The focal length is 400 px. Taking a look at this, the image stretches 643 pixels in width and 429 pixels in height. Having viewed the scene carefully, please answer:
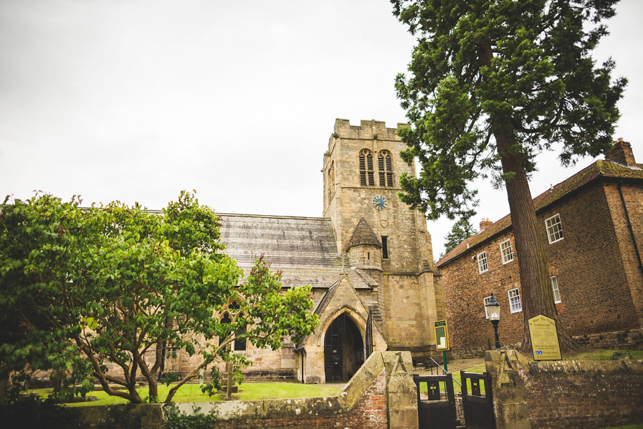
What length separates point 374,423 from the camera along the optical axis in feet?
31.8

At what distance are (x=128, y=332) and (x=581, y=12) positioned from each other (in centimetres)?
1996

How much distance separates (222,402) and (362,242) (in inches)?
749

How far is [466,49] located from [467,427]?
1428 cm

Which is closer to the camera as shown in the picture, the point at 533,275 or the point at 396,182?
the point at 533,275

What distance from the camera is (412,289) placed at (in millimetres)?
28031

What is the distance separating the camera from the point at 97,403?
1120cm

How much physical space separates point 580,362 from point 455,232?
5434 cm

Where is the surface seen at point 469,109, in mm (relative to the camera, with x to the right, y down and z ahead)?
(5998, -4257, 16047)

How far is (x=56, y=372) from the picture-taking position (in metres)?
7.46

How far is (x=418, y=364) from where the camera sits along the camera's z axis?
998 inches

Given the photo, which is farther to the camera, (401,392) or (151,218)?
(151,218)

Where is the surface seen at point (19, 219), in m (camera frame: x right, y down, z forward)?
(-5.99, 0.10, 7.83)

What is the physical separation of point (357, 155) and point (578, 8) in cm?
1779

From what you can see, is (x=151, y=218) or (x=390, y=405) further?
(x=151, y=218)

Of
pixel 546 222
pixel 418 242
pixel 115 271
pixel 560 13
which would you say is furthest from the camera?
pixel 418 242

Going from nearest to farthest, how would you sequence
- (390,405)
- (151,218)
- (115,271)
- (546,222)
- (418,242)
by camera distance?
(115,271) < (390,405) < (151,218) < (546,222) < (418,242)

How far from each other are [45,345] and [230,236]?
827 inches

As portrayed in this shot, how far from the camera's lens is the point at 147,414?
28.5ft

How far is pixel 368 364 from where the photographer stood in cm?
998

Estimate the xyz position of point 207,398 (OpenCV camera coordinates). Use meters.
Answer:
(-3.78, 6.09, 13.08)

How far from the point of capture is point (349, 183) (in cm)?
3094

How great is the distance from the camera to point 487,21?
16141 millimetres
